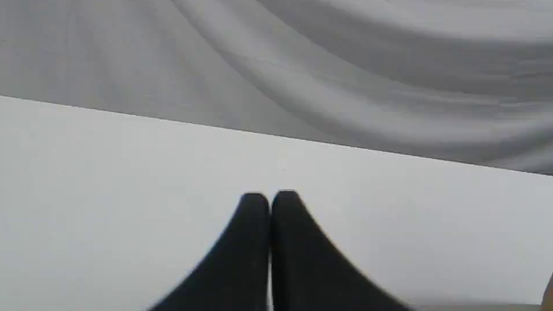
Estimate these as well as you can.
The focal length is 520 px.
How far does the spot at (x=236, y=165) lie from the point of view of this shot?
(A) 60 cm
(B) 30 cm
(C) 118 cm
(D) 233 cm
A
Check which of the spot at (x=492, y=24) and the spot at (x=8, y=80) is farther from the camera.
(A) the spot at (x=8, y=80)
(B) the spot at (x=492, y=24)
A
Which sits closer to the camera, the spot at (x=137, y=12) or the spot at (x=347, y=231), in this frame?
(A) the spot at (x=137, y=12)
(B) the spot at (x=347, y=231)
B
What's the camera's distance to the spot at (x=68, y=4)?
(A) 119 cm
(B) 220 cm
A
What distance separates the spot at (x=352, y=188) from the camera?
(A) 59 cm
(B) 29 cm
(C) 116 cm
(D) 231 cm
A
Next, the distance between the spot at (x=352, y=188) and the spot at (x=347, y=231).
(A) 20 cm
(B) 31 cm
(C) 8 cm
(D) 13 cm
C
